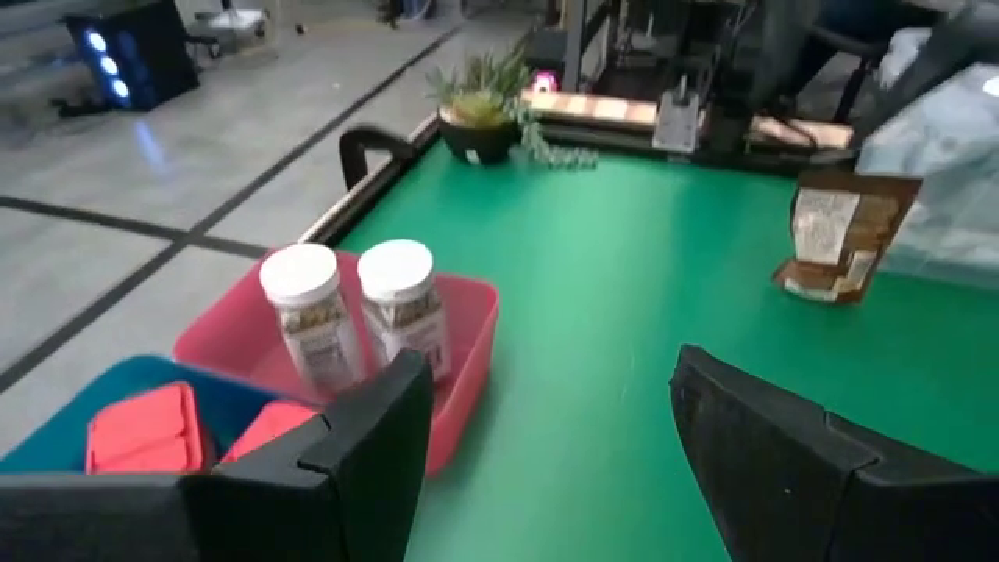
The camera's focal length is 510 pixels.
- Avoiding the blue tray at (50, 451): gripper up or down in frame?
[A] up [B] down
- A
- Tell me: right or left, which direction moves the gripper toward the pink tray at (230, 344)?
[A] right [B] left
- B
- Assuming the gripper does not move, does the blue tray at (50, 451) need to slide leftward to line up with it?
[A] No [B] Yes
- A
